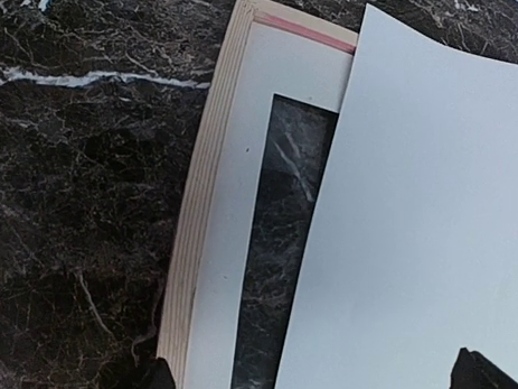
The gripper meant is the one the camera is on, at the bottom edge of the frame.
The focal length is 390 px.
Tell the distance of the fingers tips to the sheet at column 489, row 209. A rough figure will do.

24 cm

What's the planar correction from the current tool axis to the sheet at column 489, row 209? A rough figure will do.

14 cm right, 5 cm down

